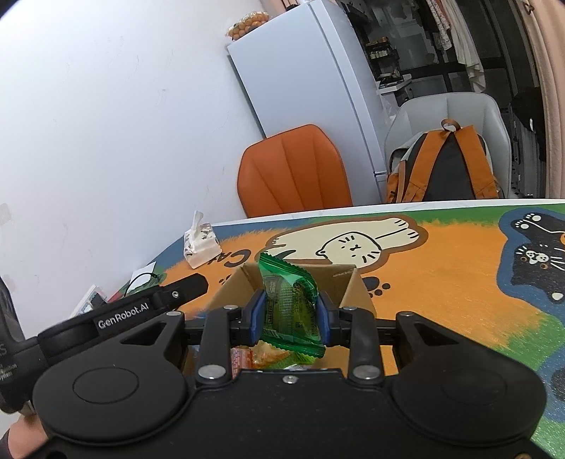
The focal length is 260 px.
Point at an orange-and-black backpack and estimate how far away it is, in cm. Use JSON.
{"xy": [445, 166], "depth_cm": 64.5}
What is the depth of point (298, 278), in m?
0.141
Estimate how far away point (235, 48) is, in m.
1.027
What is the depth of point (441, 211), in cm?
43.4
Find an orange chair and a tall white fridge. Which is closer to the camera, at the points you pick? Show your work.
Orange chair: at (293, 173), depth ≈ 115.4 cm
Tall white fridge: at (311, 95), depth ≈ 103.8 cm
Depths: 103.8 < 115.4
Answer: tall white fridge
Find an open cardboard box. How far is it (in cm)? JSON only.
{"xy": [353, 286], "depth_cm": 22.9}
